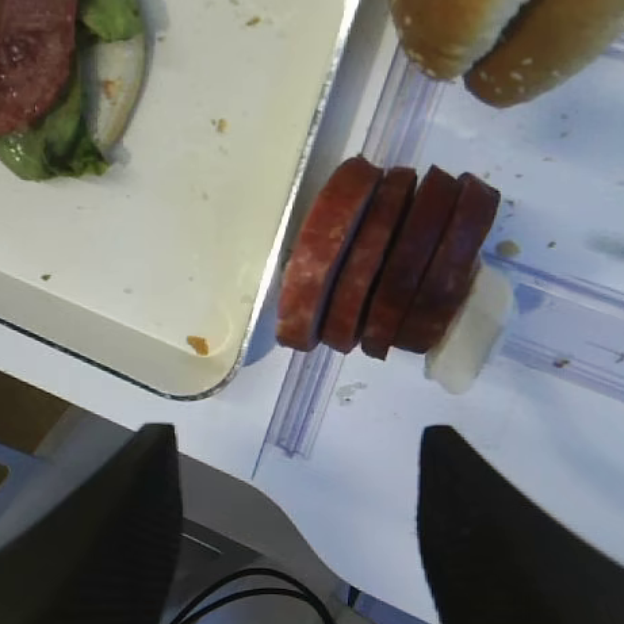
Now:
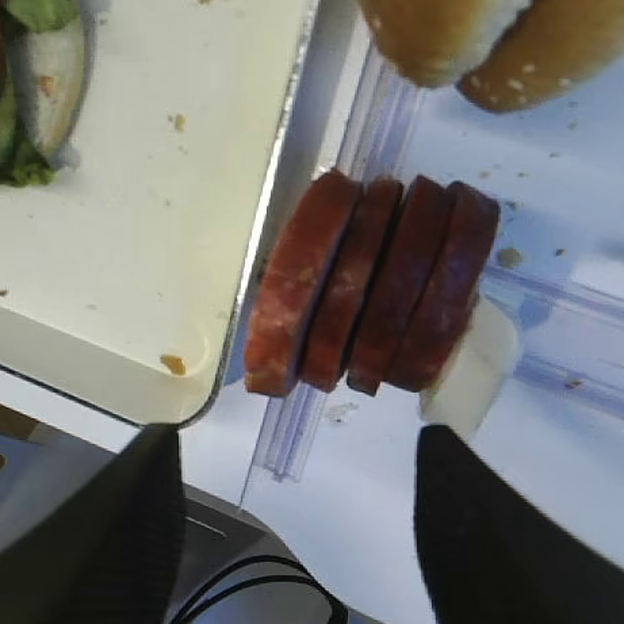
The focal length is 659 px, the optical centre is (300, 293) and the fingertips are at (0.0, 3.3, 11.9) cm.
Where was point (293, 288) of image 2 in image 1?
[324, 243]
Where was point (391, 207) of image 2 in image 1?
[407, 188]
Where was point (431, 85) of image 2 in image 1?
[446, 77]
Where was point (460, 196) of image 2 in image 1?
[467, 181]
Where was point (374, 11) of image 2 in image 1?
[405, 11]
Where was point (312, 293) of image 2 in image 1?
[338, 250]
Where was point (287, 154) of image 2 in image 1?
[316, 154]
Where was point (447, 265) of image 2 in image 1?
[454, 235]
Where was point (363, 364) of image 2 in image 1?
[378, 322]
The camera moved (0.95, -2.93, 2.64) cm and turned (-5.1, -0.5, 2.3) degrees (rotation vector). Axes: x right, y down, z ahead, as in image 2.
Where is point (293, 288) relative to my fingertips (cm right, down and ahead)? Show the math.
In image 1: (324, 243)
Lens distortion: small
Corrected for the turn = (324, 243) rotated by (5.1, 0.5, -2.3) degrees = (327, 182)
Disparity in y = 182 − 288 = -106 px
Pixels from centre = 182 − 293 = -111 px
Depth = (focal length × move down − pixels from centre × move ahead) / disparity = (659 × (-2.93) − (-111) × 2.64) / (-106) = (-1930.87 − (-293.04)) / (-106) = -1637.83 / (-106) = 15.5 cm
Right of the camera = (x − centre x) × depth / focal length = (293 − 300) × 15.5 / 659 = -0.2 cm
Down from the camera = (y − centre y) × depth / focal length = (288 − 293) × 15.5 / 659 = -0.1 cm
Offset = (right, down, depth) − fingertips = (-0.2, -0.1, 15.5) − (0.0, 3.3, 11.9) = (-0.2, -3.4, 3.6) cm
Between the fingers? no
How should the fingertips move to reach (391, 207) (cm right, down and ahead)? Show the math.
In image 1: (407, 188)
Lens distortion: small
Corrected for the turn = (407, 188) rotated by (5.1, 0.5, -2.3) degrees = (409, 122)
Disparity in y = 122 − 207 = -85 px
Pixels from centre = 122 − 293 = -171 px
Depth = (focal length × move down − pixels from centre × move ahead) / disparity = (659 × (-2.93) − (-171) × 2.64) / (-85) = (-1930.87 − (-451.44)) / (-85) = -1479.43 / (-85) = 17.4 cm
Right of the camera = (x − centre x) × depth / focal length = (391 − 300) × 17.4 / 659 = 2.4 cm
Down from the camera = (y − centre y) × depth / focal length = (207 − 293) × 17.4 / 659 = -2.3 cm
Offset = (right, down, depth) − fingertips = (2.4, -2.3, 17.4) − (0.0, 3.3, 11.9) = (2.4, -5.6, 5.5) cm
Between the fingers? no
